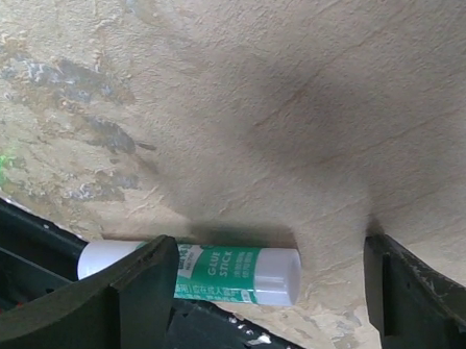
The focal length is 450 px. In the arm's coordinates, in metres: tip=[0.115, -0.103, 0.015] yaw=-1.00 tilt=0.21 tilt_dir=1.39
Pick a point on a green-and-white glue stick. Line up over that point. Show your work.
Green-and-white glue stick: at (242, 274)
Going straight down, the gripper lands at: (280, 227)
Offset right in the picture ≈ -0.010 m
Offset up in the picture ≈ -0.009 m
Picture right, in the arm's axes = (cos(yaw), sin(yaw)) = (cos(-1.00), sin(-1.00)) = (0.540, -0.841)
Picture up, in the arm's axes = (-sin(yaw), cos(yaw)) = (0.841, 0.540)
Move = offset right × picture right + offset up × picture up = -0.010 × (0.540, -0.841) + (-0.009) × (0.841, 0.540) = (-0.013, 0.004) m
New position = tip + move = (0.115, -0.103) + (-0.013, 0.004) = (0.102, -0.099) m
Length of the move = √((-0.013)² + 0.004²) = 0.014 m
Lined up to begin with (within 0.02 m)? 0.014 < 0.02, so yes
